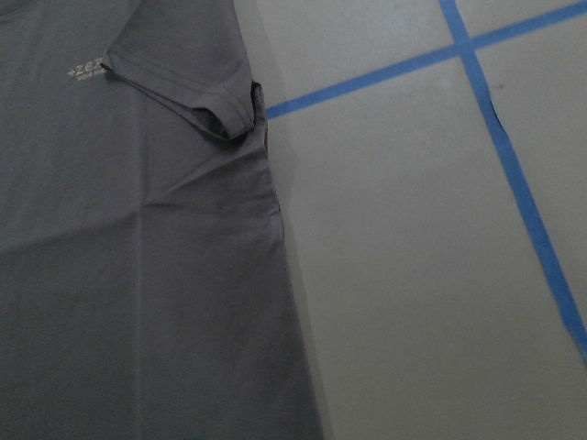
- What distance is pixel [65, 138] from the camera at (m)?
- 0.368 metres
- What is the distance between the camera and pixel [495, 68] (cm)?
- 28.1 centimetres
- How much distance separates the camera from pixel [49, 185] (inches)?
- 14.2 inches
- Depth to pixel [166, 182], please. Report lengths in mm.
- 328 millimetres
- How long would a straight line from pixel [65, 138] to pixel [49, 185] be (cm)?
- 4.3 centimetres
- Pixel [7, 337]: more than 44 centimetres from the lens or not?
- no
